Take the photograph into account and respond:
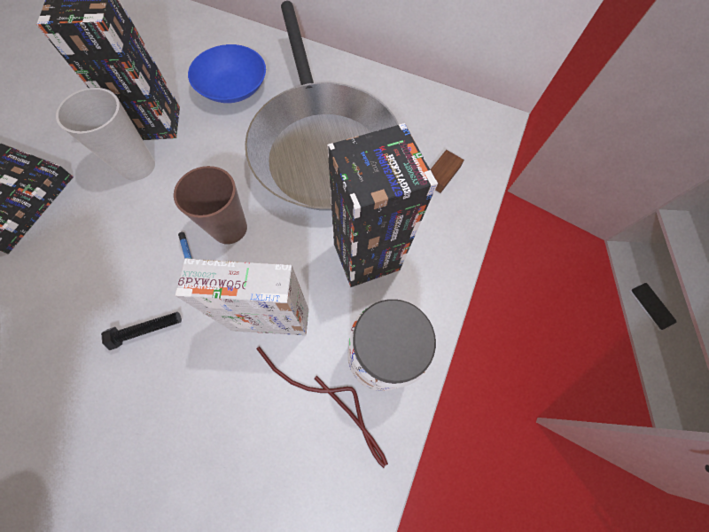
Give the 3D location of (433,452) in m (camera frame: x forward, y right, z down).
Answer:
(0.950, 0.221, 0.520)

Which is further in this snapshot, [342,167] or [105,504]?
[105,504]

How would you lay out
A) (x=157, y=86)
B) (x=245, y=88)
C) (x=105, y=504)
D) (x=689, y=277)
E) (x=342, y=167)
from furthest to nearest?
(x=689, y=277) → (x=245, y=88) → (x=157, y=86) → (x=105, y=504) → (x=342, y=167)

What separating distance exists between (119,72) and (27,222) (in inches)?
10.01

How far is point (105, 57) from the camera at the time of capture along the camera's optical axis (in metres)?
0.429

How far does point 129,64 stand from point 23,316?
1.183 feet

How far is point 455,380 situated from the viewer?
102.2cm

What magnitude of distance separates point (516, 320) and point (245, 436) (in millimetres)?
947

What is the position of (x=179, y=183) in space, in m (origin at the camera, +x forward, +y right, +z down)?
(0.420, -0.216, -0.102)

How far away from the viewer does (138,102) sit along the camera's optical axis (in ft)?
1.622

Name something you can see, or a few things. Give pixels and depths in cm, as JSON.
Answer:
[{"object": "cup", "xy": [210, 198], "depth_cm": 47.4}, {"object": "box", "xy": [377, 200], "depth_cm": 28.5}, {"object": "jar", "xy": [391, 345], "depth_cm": 31.2}, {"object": "bowl", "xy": [227, 73], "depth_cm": 61.8}]

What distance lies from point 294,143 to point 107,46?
0.259m

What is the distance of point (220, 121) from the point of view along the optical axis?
0.581 meters

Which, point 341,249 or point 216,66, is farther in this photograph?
point 216,66

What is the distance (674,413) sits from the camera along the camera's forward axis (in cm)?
99.6

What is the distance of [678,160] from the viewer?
87.3cm

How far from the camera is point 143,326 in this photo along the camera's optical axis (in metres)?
0.432

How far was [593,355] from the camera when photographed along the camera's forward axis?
106.2cm
